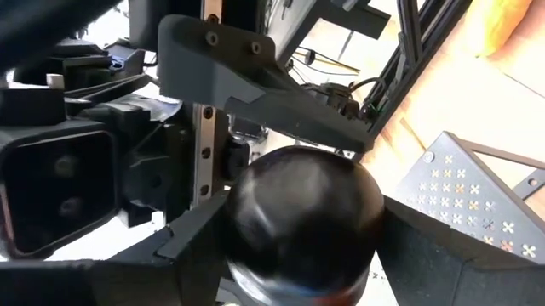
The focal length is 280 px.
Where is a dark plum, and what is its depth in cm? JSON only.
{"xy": [307, 222], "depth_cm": 7.9}
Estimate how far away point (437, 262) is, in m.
0.066
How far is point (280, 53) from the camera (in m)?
0.814
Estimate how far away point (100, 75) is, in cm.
20.0
